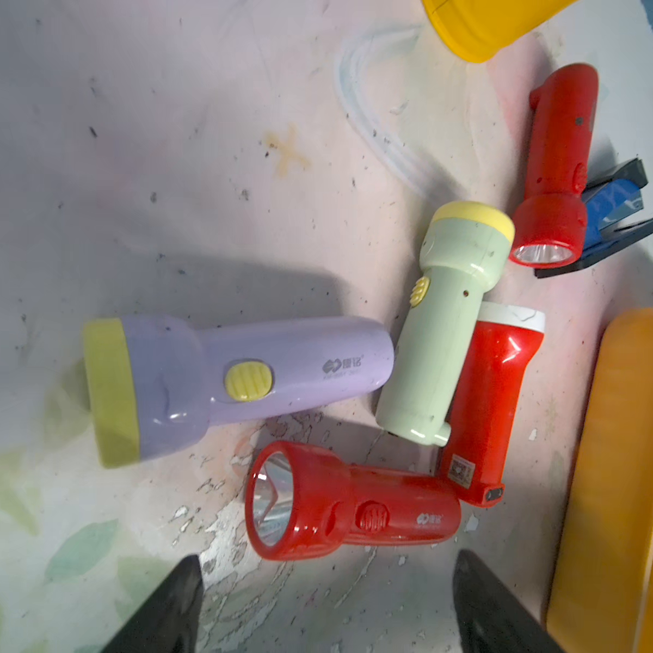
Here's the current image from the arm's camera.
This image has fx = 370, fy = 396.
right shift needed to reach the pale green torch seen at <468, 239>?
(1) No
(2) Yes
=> 2
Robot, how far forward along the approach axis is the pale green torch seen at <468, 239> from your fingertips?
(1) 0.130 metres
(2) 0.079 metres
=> 1
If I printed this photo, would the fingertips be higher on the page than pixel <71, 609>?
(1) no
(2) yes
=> 2
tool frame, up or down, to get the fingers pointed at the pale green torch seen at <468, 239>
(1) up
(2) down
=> 1
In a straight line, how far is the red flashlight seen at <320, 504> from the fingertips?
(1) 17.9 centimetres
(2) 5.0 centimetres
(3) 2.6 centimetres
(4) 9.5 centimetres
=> 2
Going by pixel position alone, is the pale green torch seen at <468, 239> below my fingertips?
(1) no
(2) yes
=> 1
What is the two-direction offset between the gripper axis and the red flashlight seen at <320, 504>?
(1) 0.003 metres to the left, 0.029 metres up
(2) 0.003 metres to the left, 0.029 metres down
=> 2
